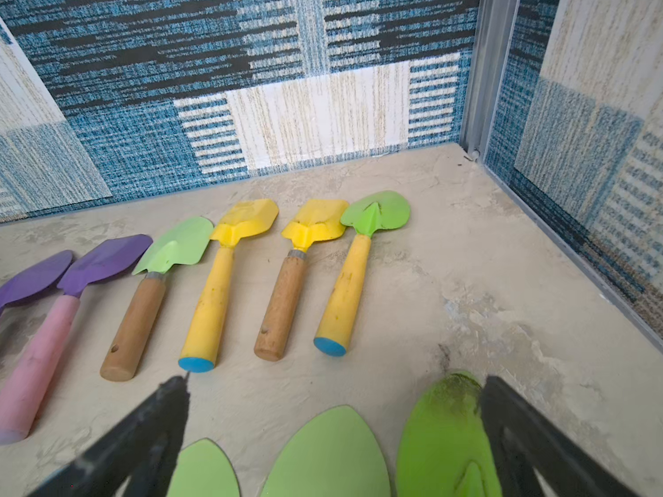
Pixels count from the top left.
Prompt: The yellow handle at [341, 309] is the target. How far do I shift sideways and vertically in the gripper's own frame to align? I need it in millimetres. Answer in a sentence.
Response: The sideways and vertical offset from the gripper's axis to the yellow handle at [341, 309] is 3 mm to the right and 63 mm down.

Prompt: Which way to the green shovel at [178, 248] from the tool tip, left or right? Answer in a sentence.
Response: With the gripper as reference, the green shovel at [178, 248] sits to the left.

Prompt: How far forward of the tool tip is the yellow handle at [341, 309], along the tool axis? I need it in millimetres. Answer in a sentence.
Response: The forward offset of the yellow handle at [341, 309] from the gripper's fingertips along the tool axis is 114 mm.

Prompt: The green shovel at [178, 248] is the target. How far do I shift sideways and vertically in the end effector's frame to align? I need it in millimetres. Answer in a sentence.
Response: The in-plane displacement from the gripper axis to the green shovel at [178, 248] amounts to 167 mm to the left and 69 mm down.

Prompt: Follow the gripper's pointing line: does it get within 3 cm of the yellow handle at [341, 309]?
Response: nope

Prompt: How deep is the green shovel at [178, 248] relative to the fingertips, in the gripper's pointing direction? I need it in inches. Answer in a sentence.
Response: The approach-axis offset between the TCP and the green shovel at [178, 248] is 8.2 in.

